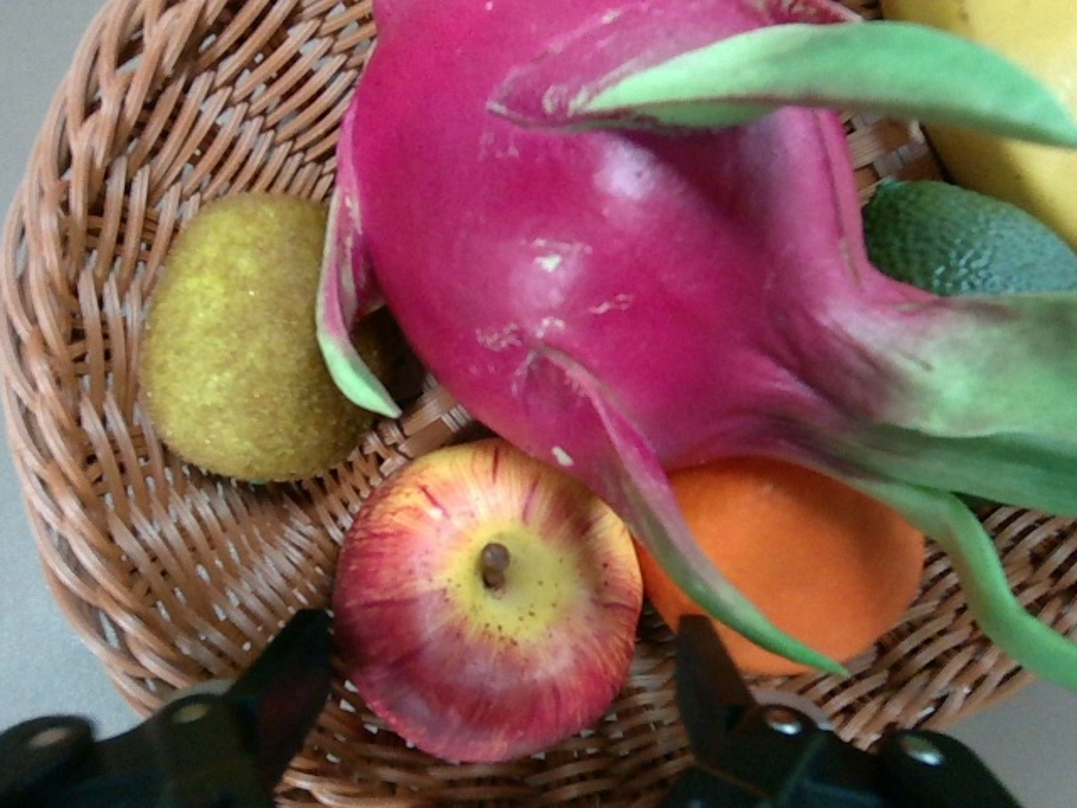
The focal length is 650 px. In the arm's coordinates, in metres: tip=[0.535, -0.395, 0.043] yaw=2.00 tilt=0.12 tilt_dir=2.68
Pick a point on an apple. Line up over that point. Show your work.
Apple: at (488, 596)
Spot straight below the gripper: (502, 657)
Offset right in the picture ≈ -0.003 m
Offset up in the picture ≈ 0.025 m
Picture right, in the arm's axes = (cos(yaw), sin(yaw)) = (cos(2.00), sin(2.00)) = (-0.416, 0.909)
Picture up, in the arm's axes = (-sin(yaw), cos(yaw)) = (-0.909, -0.416)
Move = offset right × picture right + offset up × picture up = -0.003 × (-0.416, 0.909) + 0.025 × (-0.909, -0.416) = (-0.021, -0.013) m
Goal = tip + move = (0.535, -0.395) + (-0.021, -0.013) = (0.514, -0.408) m
Length of the move = √((-0.021)² + (-0.013)²) = 0.025 m
Already lined up (within 0.02 m)? 0.025 ≥ 0.02, so no
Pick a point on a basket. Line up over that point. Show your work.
Basket: at (103, 505)
Spot straight below the gripper: (502, 657)
Offset right in the picture ≈ -0.086 m
Offset up in the picture ≈ 0.043 m
Picture right, in the arm's axes = (cos(yaw), sin(yaw)) = (cos(2.00), sin(2.00)) = (-0.416, 0.909)
Picture up, in the arm's axes = (-sin(yaw), cos(yaw)) = (-0.909, -0.416)
Move = offset right × picture right + offset up × picture up = -0.086 × (-0.416, 0.909) + 0.043 × (-0.909, -0.416) = (-0.003, -0.096) m
Goal = tip + move = (0.535, -0.395) + (-0.003, -0.096) = (0.532, -0.491) m
Length of the move = √((-0.003)² + (-0.096)²) = 0.096 m
Already lined up (within 0.02 m)? 0.096 ≥ 0.02, so no
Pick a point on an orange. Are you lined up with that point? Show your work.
Orange: at (793, 554)
Spot straight below the gripper: (502, 657)
Offset right in the picture ≈ 0.062 m
Offset up in the picture ≈ 0.030 m
Picture right, in the arm's axes = (cos(yaw), sin(yaw)) = (cos(2.00), sin(2.00)) = (-0.416, 0.909)
Picture up, in the arm's axes = (-sin(yaw), cos(yaw)) = (-0.909, -0.416)
Move = offset right × picture right + offset up × picture up = 0.062 × (-0.416, 0.909) + 0.030 × (-0.909, -0.416) = (-0.053, 0.044) m
Goal = tip + move = (0.535, -0.395) + (-0.053, 0.044) = (0.482, -0.351) m
Length of the move = √((-0.053)² + 0.044²) = 0.069 m
Lined up (within 0.02 m)? 0.069 ≥ 0.02, so no
